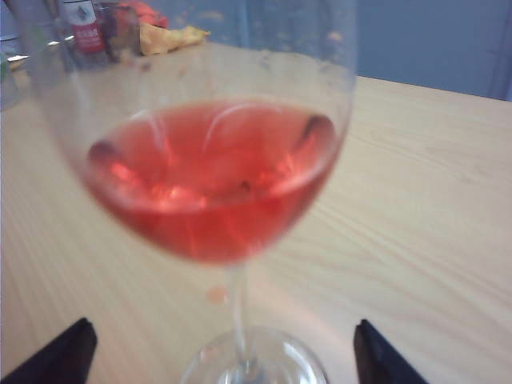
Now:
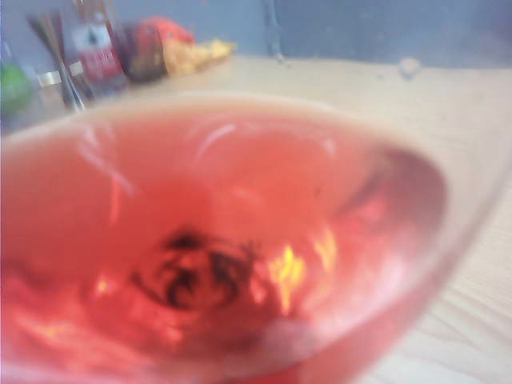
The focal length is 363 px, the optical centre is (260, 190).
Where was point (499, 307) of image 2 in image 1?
[404, 242]
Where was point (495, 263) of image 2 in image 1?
[406, 215]
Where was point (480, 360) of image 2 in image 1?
[386, 272]
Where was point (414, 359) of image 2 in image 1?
[341, 272]
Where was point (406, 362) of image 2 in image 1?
[335, 274]
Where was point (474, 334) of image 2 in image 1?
[384, 257]
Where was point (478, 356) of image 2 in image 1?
[385, 270]
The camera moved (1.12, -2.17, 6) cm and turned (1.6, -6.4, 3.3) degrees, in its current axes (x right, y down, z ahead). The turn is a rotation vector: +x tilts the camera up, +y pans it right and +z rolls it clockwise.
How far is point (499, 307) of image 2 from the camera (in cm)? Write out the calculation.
Same point in image 1: (404, 242)
Lens distortion: small
Without the rotation = (404, 242) rotated by (-1.6, 6.4, -3.3) degrees = (457, 245)
Parallax in y = 245 - 307 = -62 px
Pixels from centre = 245 - 190 = 55 px
Depth = (focal length * move down - pixels from centre * move ahead) / parallax = (363 * (-2.17) - 55 * 6) / (-62) = (-787.71 - 330) / (-62) = -1117.71 / (-62) = 18.0 cm
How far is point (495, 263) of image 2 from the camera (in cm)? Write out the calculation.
Same point in image 1: (406, 215)
Lens distortion: small
Without the rotation = (406, 215) rotated by (-1.6, 6.4, -3.3) degrees = (457, 217)
Parallax in y = 217 - 263 = -46 px
Pixels from centre = 217 - 190 = 27 px
Depth = (focal length * move down - pixels from centre * move ahead) / parallax = (363 * (-2.17) - 27 * 6) / (-46) = (-787.71 - 162) / (-46) = -949.71 / (-46) = 20.6 cm
